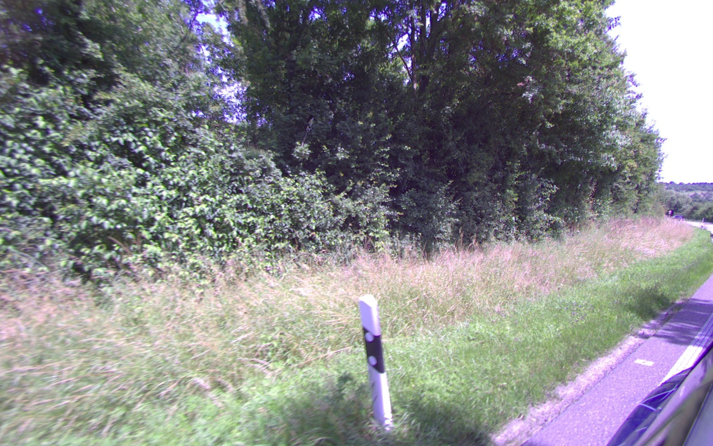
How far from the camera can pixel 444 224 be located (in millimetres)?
9745

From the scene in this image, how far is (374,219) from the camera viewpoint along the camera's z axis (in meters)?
8.06

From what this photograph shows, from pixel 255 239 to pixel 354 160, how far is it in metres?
2.72

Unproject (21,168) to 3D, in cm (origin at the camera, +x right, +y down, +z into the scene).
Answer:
(-398, -62, 438)

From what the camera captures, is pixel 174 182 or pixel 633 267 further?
pixel 633 267

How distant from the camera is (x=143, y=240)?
16.9 ft

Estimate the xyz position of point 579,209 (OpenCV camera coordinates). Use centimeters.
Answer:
(1012, -60, 1720)

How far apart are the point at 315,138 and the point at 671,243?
2082 cm

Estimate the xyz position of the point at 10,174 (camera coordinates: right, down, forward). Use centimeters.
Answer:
(-414, -55, 441)

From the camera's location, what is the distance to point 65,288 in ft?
13.4

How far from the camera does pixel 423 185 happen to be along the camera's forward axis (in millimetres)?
9787

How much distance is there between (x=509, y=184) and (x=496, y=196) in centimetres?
163

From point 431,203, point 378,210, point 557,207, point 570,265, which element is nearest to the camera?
point 378,210

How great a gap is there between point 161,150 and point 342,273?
3.68 m

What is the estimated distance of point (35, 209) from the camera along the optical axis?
4.54 m

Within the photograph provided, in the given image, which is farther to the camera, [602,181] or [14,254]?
[602,181]

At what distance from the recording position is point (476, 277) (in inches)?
290

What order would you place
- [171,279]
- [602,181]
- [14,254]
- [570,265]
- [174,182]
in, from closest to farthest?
[14,254], [171,279], [174,182], [570,265], [602,181]

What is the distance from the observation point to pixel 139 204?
5464mm

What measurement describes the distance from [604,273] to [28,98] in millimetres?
12483

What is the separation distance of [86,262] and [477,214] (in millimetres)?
9742

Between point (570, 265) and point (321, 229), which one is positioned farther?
point (570, 265)

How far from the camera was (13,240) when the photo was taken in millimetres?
4320
